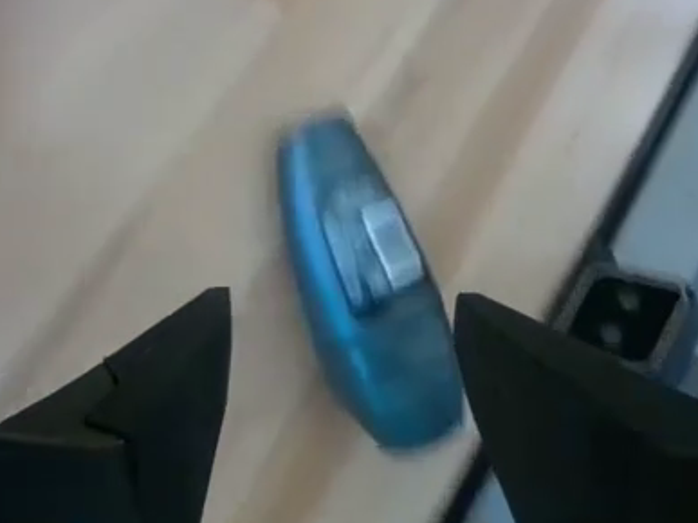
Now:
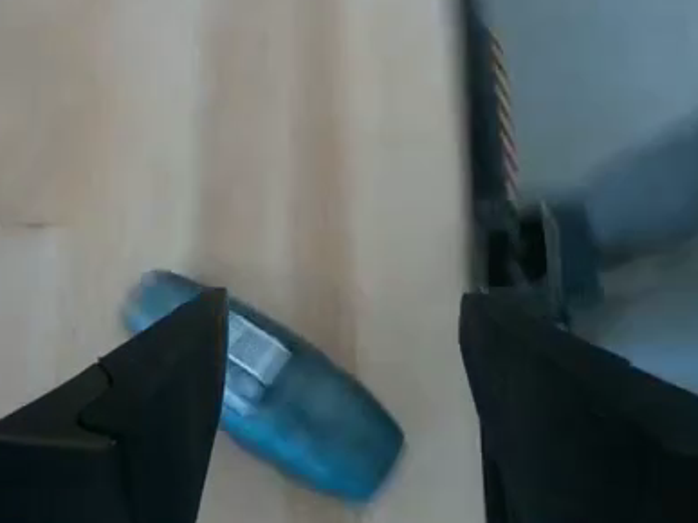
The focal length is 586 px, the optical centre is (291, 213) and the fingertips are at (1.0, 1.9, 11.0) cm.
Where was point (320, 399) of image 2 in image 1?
[422, 342]
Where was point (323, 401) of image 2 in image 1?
[425, 346]
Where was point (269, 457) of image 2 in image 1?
[341, 358]
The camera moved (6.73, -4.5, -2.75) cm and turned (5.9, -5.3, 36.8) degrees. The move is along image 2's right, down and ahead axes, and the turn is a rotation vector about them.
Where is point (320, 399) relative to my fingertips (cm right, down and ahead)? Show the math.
Same point in image 1: (422, 342)
Lens distortion: small
Without the rotation = (422, 342) rotated by (-5.9, 5.3, -36.8) degrees = (554, 279)
Parallax in x = 554 − 320 = 234 px
Pixels from centre = 554 − 291 = 263 px
Depth = (focal length × move right − pixels from centre × move ahead) / parallax = (586 × 6.73 − 263 × (-2.75)) / 234 = (3943.78 − (-723.25)) / 234 = 4667.03 / 234 = 19.9 cm
Right of the camera = (x − centre x) × depth / focal length = (320 − 291) × 19.9 / 586 = 1.0 cm
Down from the camera = (y − centre y) × depth / focal length = (399 − 213) × 19.9 / 586 = 6.3 cm
Offset = (right, down, depth) − fingertips = (1.0, 6.3, 19.9) − (1.0, 1.9, 11.0) = (0.0, 4.4, 8.9) cm
If I closed now, would that point be between the fingertips? no
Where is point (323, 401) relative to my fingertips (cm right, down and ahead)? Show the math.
Same point in image 1: (425, 346)
Lens distortion: small
Without the rotation = (425, 346) rotated by (-5.9, 5.3, -36.8) degrees = (559, 281)
Parallax in x = 559 − 323 = 236 px
Pixels from centre = 559 − 291 = 268 px
Depth = (focal length × move right − pixels from centre × move ahead) / parallax = (586 × 6.73 − 268 × (-2.75)) / 236 = (3943.78 − (-737)) / 236 = 4680.78 / 236 = 19.8 cm
Right of the camera = (x − centre x) × depth / focal length = (323 − 291) × 19.8 / 586 = 1.1 cm
Down from the camera = (y − centre y) × depth / focal length = (401 − 213) × 19.8 / 586 = 6.4 cm
Offset = (right, down, depth) − fingertips = (1.1, 6.4, 19.8) − (1.0, 1.9, 11.0) = (0.1, 4.5, 8.8) cm
If I closed now, would that point be between the fingertips? no
